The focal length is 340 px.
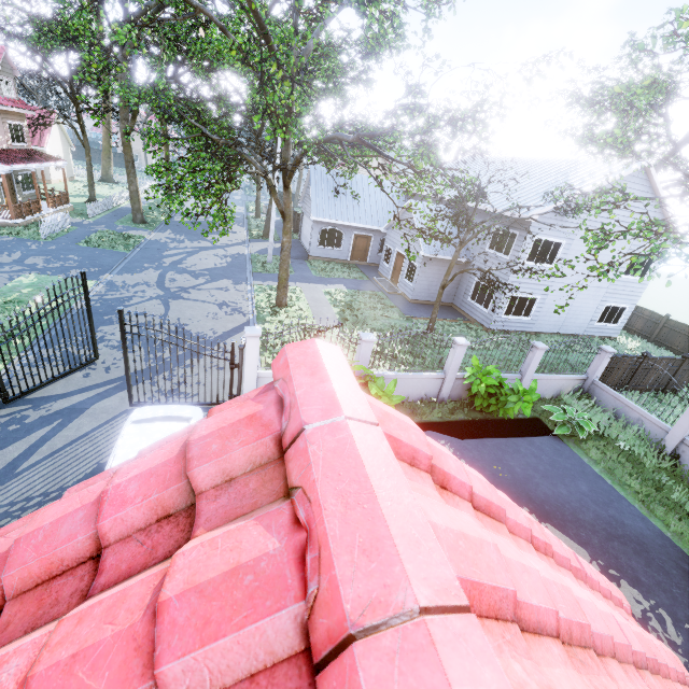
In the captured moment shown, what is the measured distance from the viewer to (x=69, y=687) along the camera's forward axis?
812 millimetres

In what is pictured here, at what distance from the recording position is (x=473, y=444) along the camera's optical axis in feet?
35.0

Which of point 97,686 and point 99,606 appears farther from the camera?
point 99,606

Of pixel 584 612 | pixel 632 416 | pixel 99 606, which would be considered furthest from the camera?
pixel 632 416

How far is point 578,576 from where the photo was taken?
2.58m

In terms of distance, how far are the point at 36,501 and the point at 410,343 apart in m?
13.2

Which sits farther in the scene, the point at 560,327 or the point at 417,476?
the point at 560,327

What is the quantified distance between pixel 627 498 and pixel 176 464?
12788 millimetres

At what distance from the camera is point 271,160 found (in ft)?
40.5

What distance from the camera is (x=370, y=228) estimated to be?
88.1ft

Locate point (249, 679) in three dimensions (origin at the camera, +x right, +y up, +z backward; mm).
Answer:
(-202, -712, -732)

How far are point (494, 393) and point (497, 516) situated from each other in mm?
10643

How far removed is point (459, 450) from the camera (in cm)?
1029

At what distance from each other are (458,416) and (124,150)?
2907 centimetres

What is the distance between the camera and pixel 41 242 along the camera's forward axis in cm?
1941

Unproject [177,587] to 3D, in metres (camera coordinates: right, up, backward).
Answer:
(-0.42, -0.61, -0.87)

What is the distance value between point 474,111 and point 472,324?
41.1 ft

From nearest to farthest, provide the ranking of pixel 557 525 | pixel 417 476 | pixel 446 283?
pixel 417 476 < pixel 557 525 < pixel 446 283

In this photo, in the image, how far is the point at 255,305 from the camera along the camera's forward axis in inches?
685

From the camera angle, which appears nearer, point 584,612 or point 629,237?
point 584,612

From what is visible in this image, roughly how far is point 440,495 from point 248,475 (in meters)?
0.83

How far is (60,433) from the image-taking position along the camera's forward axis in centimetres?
824

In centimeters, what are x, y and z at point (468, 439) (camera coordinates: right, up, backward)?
(391, -299, -1083)
